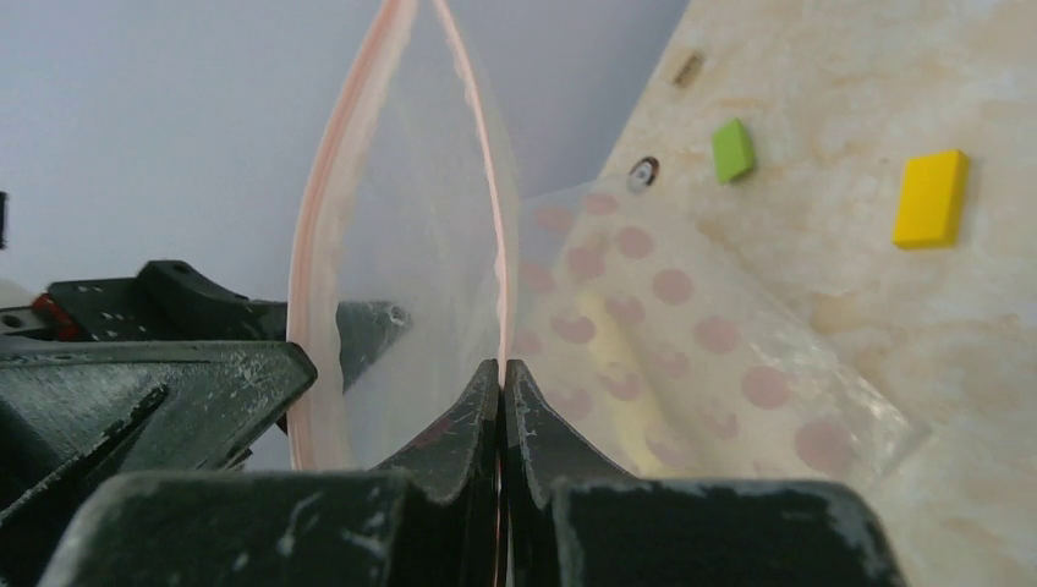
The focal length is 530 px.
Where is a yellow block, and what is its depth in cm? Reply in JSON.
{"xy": [931, 198], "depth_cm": 27.2}
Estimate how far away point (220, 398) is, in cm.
12.8
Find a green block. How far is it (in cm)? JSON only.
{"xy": [734, 149], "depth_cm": 40.0}
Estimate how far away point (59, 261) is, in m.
0.491
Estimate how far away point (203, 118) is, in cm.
49.8
